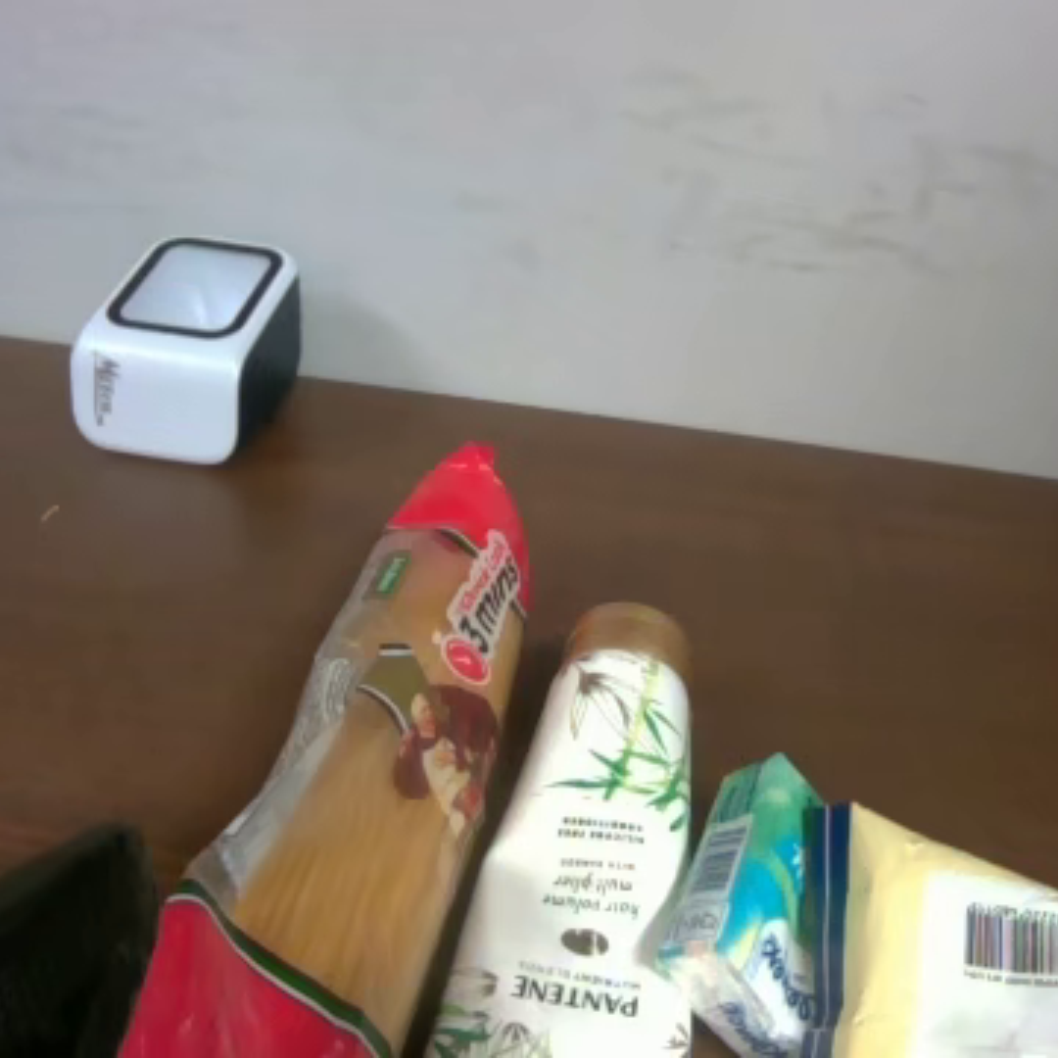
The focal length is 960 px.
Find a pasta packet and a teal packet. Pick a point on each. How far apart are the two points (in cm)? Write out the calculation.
Pasta packet: at (307, 909), depth ≈ 21.8 cm
Teal packet: at (730, 956), depth ≈ 23.7 cm
Difference in the image plane ≈ 10.1 cm
Depth difference = 23.7 - 21.8 = 1.9 cm
Total distance = √(difference in the image plane² + depth difference²) = √(10.1² + 1.9²) = 10.3 cm
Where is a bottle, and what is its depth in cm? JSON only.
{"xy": [559, 994], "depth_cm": 24.1}
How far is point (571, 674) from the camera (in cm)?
32.5
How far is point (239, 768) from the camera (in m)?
0.33
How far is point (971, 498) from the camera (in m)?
0.59
